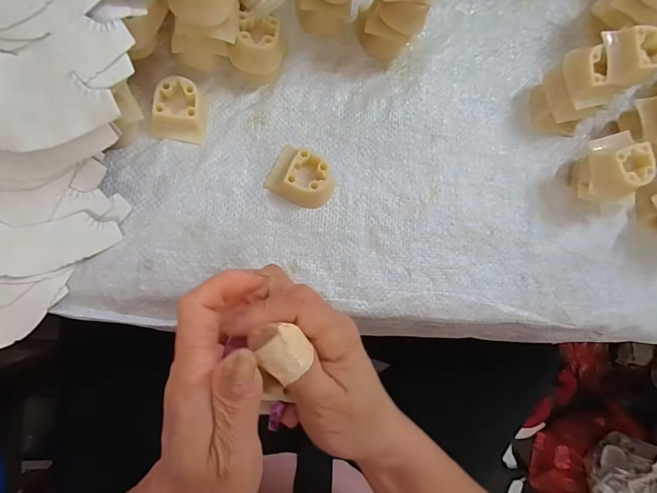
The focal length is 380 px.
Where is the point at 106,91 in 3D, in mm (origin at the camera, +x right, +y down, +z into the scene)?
(-118, -82, 189)

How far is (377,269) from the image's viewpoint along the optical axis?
0.283 metres

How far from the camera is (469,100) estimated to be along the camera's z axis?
1.064 ft

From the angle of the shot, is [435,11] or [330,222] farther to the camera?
[435,11]

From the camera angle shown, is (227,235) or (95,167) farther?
(227,235)

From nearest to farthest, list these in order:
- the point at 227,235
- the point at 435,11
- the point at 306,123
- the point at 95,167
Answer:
the point at 95,167
the point at 227,235
the point at 306,123
the point at 435,11

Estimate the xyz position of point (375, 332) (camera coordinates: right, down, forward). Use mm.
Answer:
(39, 75, 335)

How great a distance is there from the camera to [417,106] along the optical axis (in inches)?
12.20

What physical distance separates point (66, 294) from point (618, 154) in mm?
389

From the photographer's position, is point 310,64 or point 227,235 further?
point 310,64

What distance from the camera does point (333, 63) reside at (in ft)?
0.979

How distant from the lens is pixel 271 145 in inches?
10.93

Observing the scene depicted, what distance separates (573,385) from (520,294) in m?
1.002

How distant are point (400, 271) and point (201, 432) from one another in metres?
0.180

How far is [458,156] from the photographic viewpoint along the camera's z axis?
315mm

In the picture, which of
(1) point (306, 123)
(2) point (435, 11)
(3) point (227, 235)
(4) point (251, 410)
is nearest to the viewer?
(4) point (251, 410)

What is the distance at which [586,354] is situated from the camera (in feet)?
3.582

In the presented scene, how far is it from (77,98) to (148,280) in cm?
11.5

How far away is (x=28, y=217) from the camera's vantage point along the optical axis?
0.214m

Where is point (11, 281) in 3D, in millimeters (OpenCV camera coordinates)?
(-196, 22, 213)

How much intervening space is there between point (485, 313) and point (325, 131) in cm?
18.2

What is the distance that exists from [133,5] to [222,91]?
0.081 m

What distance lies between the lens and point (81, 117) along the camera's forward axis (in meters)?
0.191
